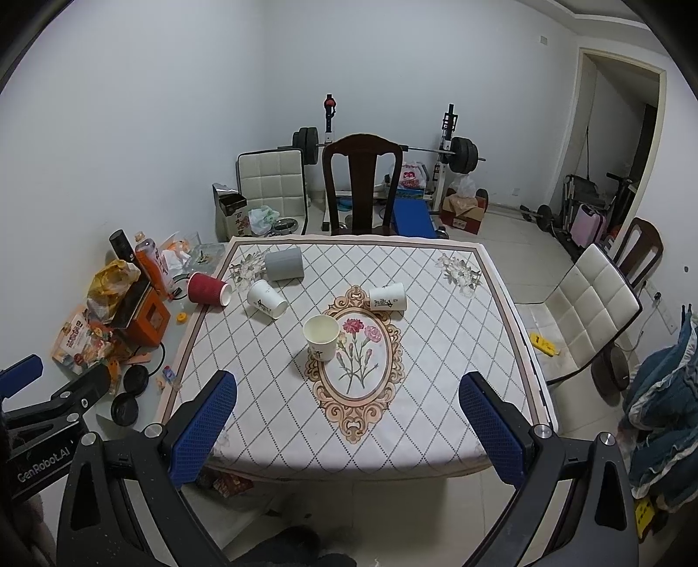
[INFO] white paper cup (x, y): <321, 337>
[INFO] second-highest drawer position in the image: No second-highest drawer in view
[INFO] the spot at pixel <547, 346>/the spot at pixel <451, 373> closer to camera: spot at pixel <451, 373>
